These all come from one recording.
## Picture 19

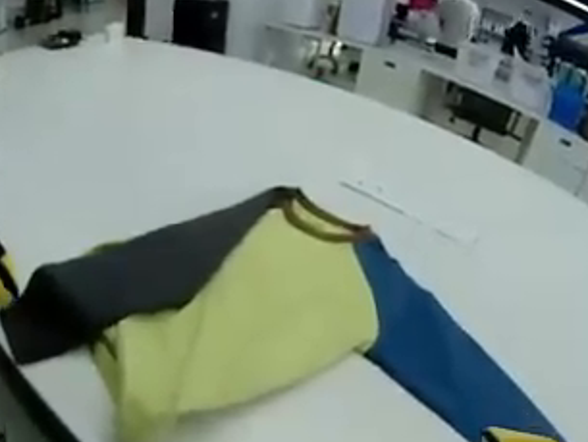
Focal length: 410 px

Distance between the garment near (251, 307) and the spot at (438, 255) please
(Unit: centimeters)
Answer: 31.5
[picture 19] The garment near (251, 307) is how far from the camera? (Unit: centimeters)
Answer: 42.1
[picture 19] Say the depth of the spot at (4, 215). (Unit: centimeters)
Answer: 48.4
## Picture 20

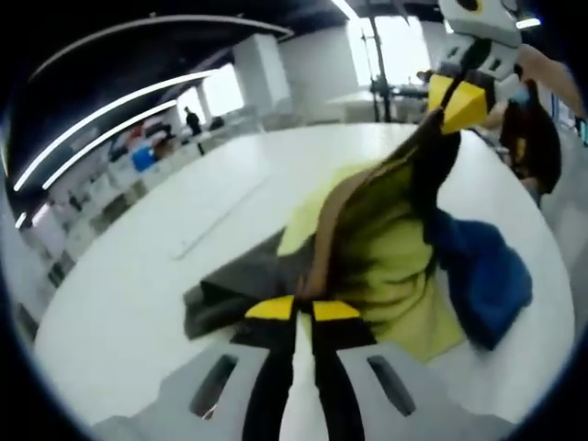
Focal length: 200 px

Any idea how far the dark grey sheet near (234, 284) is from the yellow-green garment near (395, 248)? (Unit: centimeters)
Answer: 13.4
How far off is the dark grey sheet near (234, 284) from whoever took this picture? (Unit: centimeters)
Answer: 15.6
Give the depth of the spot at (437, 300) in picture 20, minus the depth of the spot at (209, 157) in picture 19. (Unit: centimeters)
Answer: -59.6
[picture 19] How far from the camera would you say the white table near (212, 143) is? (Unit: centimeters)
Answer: 76.8
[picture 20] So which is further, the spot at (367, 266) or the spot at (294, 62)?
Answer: spot at (294, 62)
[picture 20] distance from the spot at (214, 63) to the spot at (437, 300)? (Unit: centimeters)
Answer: 604.9
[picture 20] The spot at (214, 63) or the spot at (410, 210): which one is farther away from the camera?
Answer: spot at (214, 63)
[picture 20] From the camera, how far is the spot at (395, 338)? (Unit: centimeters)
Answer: 10.9
